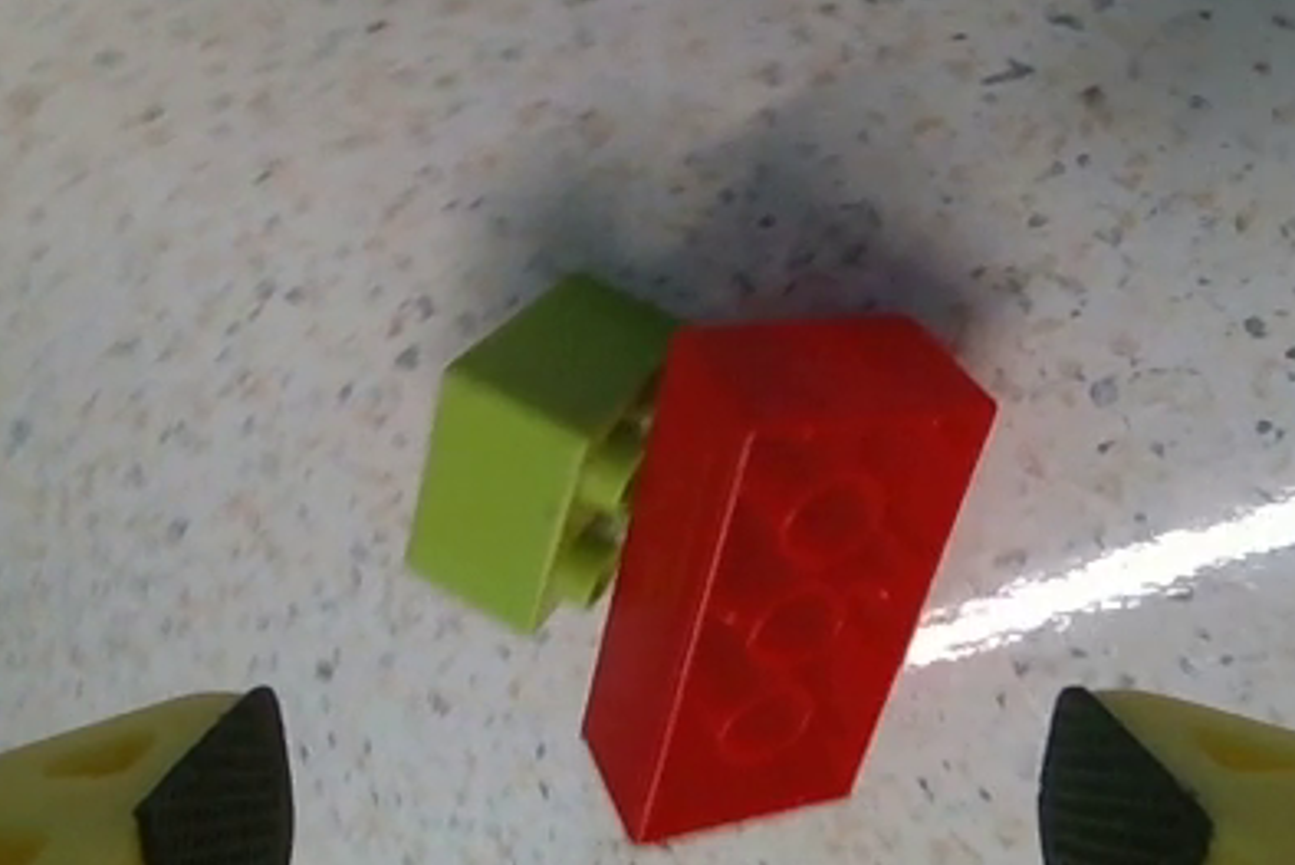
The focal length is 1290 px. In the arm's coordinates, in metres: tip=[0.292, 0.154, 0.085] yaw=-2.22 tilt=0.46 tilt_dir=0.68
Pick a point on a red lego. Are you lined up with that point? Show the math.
Red lego: at (780, 573)
Going straight down, the gripper lands at: (868, 459)
Offset right in the image ≈ -0.009 m
Offset up in the image ≈ -0.015 m
Image right, in the arm's axes = (cos(yaw), sin(yaw)) = (cos(-2.22), sin(-2.22)) = (-0.605, -0.797)
Image up, in the arm's axes = (-sin(yaw), cos(yaw)) = (0.797, -0.605)
Move = offset right · image right + offset up · image up = -0.009 · (-0.605, -0.797) + (-0.015) · (0.797, -0.605) = (-0.007, 0.016) m
New position = tip + move = (0.292, 0.154) + (-0.007, 0.016) = (0.285, 0.170) m
Distance to move = √((-0.007)² + 0.016²) = 0.017 m
Lined up (within 0.02 m)? 0.017 < 0.02, so yes
